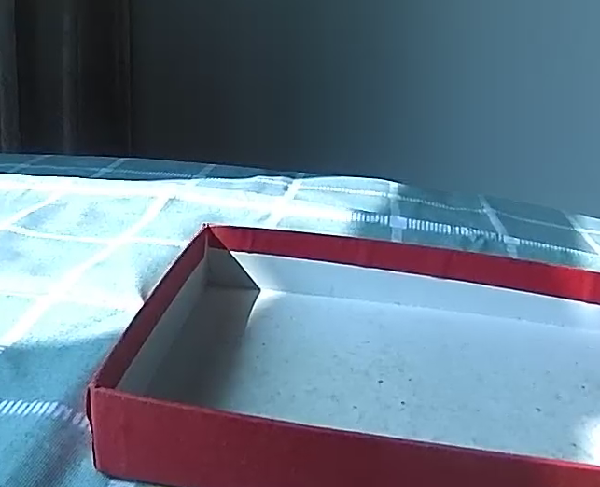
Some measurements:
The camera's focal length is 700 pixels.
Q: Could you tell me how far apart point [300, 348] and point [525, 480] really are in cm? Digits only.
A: 14.3
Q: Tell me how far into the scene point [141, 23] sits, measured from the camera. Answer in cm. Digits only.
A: 134.2
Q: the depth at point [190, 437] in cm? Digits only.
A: 20.7
